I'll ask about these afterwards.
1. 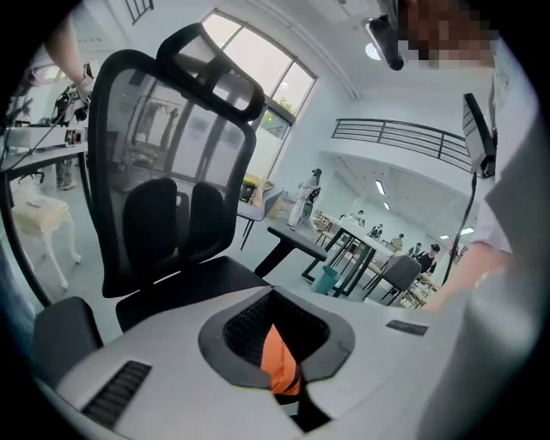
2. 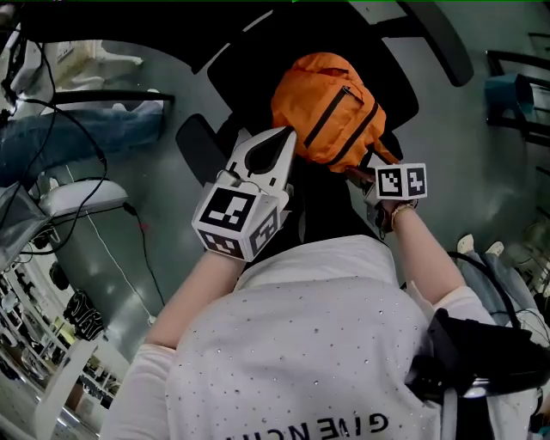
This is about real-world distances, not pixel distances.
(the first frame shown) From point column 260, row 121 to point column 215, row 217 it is 11.7 feet.
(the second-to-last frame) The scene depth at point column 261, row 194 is 10.6 feet.
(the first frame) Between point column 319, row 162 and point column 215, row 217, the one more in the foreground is point column 215, row 217.
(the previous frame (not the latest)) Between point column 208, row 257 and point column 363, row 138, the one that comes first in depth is point column 208, row 257.
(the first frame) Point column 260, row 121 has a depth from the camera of 9.5 feet.
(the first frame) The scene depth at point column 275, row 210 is 10.4 feet.
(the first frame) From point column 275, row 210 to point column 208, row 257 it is 8.9 feet.
